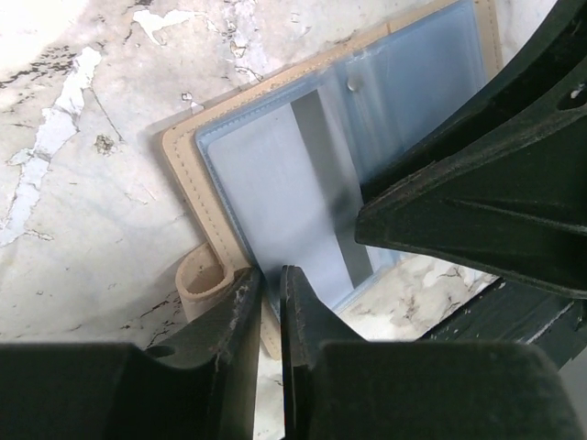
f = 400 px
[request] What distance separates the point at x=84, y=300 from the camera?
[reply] 12.3 centimetres, roughly.
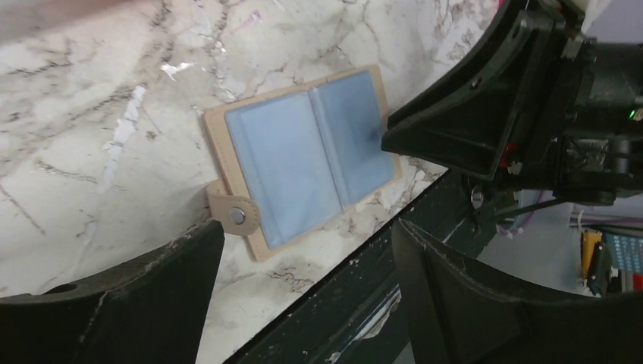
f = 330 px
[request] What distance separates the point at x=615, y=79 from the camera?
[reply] 17.8 centimetres, roughly.
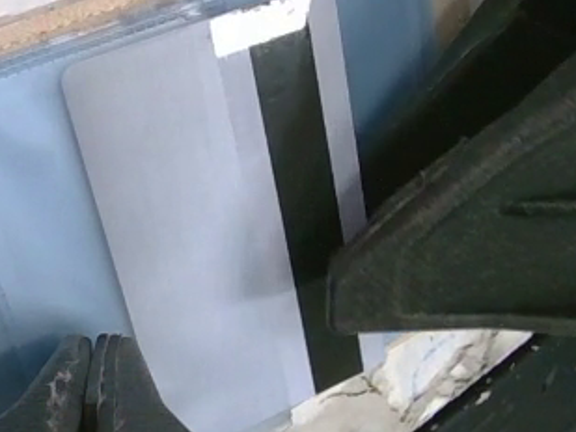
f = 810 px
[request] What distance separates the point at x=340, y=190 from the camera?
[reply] 17.3 centimetres, roughly.
